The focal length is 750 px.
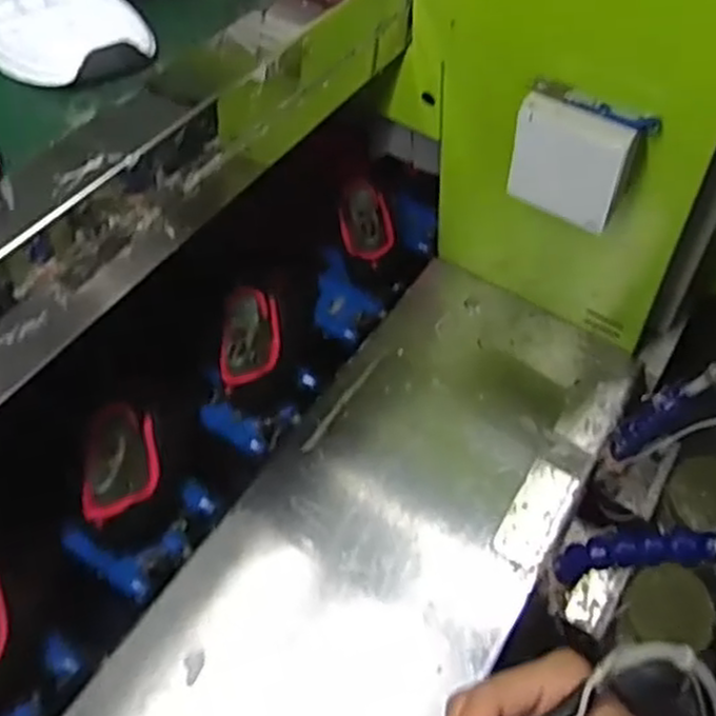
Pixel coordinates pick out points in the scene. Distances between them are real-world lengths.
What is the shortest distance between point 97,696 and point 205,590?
89 millimetres

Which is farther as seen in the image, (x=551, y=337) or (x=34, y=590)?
(x=551, y=337)

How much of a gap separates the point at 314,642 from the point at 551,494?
0.699ft

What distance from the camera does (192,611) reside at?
2.091 feet

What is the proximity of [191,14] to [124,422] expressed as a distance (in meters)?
0.326

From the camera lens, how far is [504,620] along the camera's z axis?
616 mm

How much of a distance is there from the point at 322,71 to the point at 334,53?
0.015 meters

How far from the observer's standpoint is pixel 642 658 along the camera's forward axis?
0.369 metres

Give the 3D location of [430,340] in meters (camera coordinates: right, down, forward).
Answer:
(0.072, -0.018, 0.742)

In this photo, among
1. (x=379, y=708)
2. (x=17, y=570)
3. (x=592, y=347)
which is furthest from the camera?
(x=592, y=347)

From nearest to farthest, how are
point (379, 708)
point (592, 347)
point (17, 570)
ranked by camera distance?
point (379, 708), point (17, 570), point (592, 347)

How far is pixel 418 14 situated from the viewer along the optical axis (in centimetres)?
56.0

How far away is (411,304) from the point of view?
2.538 ft

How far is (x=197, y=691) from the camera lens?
1.997ft

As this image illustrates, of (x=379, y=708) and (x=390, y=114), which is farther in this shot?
(x=390, y=114)

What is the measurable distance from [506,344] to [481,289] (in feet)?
0.233

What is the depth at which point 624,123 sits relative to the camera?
0.489 metres

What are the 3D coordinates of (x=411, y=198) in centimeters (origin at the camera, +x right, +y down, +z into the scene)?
(6.1, -18.1, 84.3)

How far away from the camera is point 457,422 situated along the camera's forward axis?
2.273 ft

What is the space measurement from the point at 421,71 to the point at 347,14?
11.5 cm

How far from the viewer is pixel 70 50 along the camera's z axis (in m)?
0.477

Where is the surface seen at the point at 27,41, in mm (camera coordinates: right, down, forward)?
(-202, -198, 485)

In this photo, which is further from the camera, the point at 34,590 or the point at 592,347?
the point at 592,347
